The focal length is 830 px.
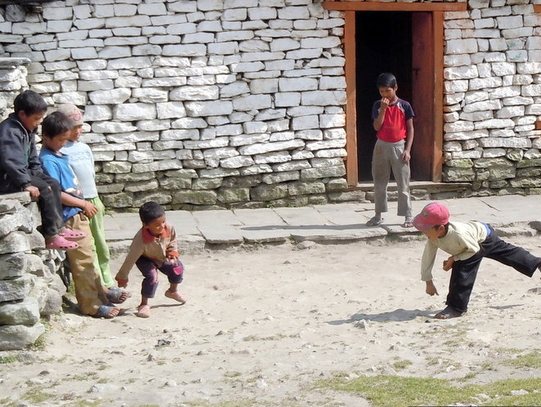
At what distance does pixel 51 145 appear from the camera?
19.8 feet

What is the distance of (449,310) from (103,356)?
96.2 inches

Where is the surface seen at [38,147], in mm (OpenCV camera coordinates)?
(-2521, -607, 9039)

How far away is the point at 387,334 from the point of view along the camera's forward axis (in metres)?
5.63

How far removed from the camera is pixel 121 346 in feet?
18.3

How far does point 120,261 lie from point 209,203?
1991 mm

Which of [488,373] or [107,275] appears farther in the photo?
[107,275]

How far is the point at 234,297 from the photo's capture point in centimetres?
688

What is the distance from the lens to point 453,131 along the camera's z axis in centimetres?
1010

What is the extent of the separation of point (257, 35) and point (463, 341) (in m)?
5.12

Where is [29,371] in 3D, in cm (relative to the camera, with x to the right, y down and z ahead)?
(-149, 103, 512)

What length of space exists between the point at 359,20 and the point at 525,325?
8.25 m

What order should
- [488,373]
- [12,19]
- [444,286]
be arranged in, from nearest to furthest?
[488,373] → [444,286] → [12,19]

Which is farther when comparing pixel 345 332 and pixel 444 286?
pixel 444 286

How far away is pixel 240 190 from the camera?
9702 mm

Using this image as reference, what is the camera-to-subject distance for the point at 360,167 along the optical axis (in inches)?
481

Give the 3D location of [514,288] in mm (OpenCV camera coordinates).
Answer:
(1997, 699, 6838)

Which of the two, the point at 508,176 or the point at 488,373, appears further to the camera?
the point at 508,176

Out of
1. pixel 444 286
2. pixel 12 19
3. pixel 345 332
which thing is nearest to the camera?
pixel 345 332

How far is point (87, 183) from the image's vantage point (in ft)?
20.5

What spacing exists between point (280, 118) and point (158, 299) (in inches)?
138

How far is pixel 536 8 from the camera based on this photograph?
1002 centimetres

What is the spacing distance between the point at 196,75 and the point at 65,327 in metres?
4.23
